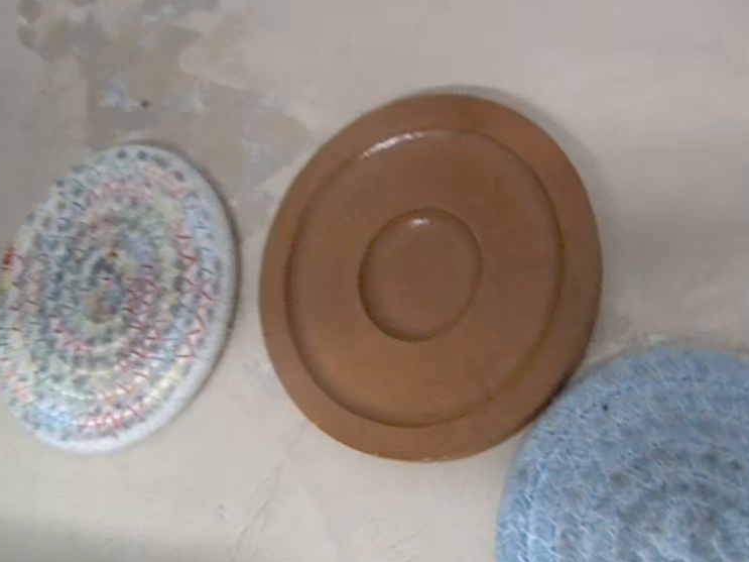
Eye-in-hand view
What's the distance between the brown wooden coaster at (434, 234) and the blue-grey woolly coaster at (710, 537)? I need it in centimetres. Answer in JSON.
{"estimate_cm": 11.5}
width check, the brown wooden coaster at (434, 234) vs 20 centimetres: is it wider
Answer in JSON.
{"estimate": false}
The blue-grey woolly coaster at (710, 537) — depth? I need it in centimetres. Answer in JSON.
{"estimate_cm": 18.6}
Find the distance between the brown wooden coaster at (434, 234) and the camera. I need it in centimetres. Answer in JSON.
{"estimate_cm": 21.7}
